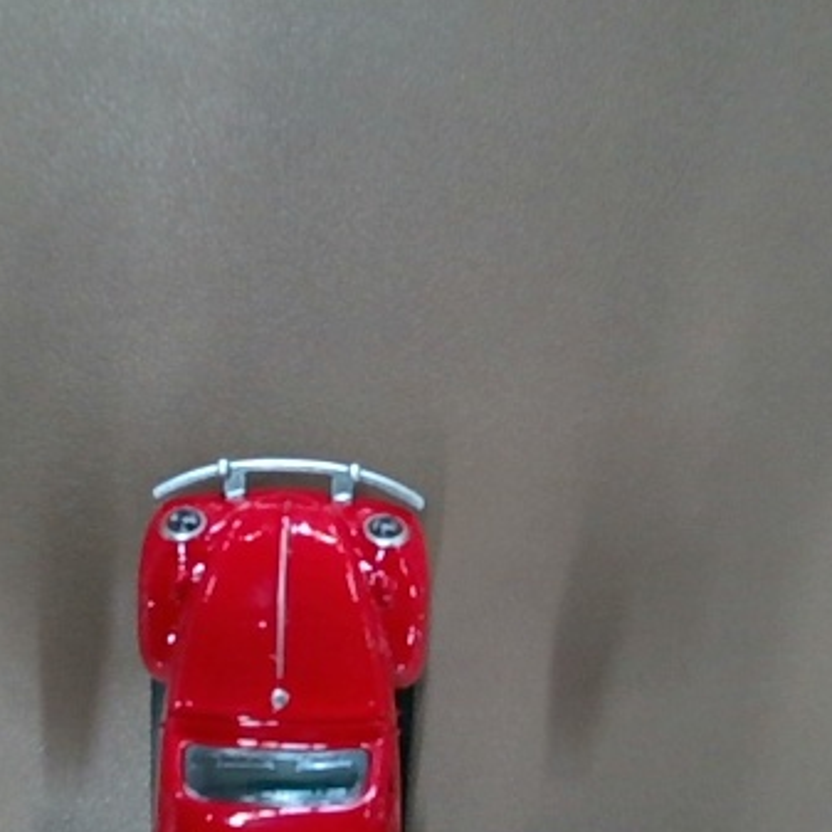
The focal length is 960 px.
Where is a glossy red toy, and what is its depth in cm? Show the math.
Position in the image: (285, 593)
Edge pixels: (154, 776), (401, 776)
Apparent size = 401 - 154 = 247 px
Real size ≈ 3.6 cm
Distance from the camera = focal length · real size / apparent size = 960 · 3.6 / 247 = 14.0 cm
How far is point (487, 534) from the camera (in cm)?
16.3
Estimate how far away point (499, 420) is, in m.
0.160
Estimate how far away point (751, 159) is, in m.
0.155
